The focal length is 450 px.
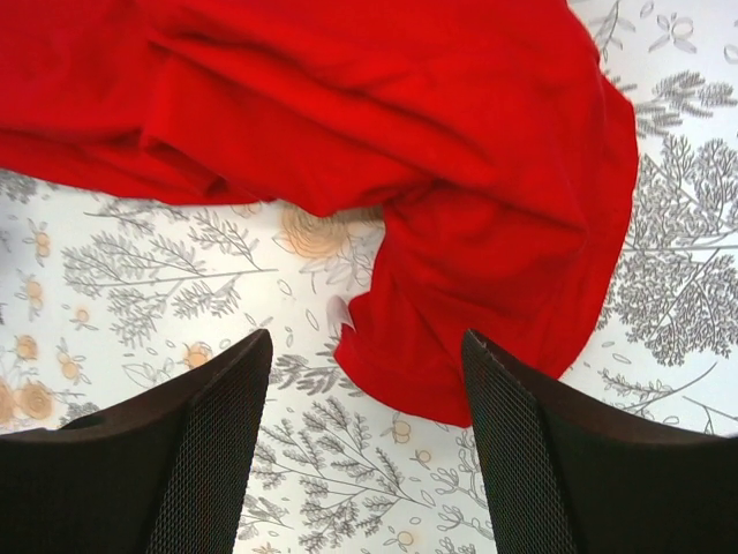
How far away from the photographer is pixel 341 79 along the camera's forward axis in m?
0.17

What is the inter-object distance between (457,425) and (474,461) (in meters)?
0.04

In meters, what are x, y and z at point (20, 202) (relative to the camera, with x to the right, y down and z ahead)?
(-0.235, -0.054, 0.302)

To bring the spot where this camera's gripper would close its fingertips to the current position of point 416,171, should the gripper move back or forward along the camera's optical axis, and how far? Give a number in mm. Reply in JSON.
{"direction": "forward", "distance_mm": 26}

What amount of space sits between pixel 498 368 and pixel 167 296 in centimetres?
23.6

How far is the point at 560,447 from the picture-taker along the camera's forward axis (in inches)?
2.83

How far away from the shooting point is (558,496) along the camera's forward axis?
73mm

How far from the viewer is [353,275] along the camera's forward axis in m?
0.25

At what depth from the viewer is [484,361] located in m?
0.12

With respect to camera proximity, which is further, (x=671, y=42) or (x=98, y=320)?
(x=98, y=320)

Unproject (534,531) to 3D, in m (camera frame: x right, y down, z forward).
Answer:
(0.031, 0.046, 0.083)

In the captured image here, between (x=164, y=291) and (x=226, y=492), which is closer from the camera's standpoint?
(x=226, y=492)

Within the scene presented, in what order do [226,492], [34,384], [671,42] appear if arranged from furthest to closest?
[34,384] > [671,42] > [226,492]

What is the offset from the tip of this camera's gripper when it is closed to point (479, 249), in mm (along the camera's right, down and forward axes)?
(45, -32, 32)

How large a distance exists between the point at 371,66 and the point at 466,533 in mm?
247

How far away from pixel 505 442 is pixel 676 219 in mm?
170

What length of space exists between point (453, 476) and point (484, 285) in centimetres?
12.7

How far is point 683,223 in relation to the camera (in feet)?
0.69

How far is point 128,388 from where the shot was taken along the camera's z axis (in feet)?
0.99

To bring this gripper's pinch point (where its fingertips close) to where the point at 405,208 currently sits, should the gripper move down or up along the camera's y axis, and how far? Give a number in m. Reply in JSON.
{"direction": "up", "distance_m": 0.051}

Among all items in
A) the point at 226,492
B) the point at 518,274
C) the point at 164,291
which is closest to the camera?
the point at 226,492

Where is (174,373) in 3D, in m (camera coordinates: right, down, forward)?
(-0.125, 0.059, 0.290)

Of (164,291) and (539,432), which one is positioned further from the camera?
(164,291)

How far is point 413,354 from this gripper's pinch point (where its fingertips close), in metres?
0.07

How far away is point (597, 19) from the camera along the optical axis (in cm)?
20.7

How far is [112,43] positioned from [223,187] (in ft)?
0.34

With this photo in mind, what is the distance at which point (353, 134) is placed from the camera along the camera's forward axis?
0.567 ft
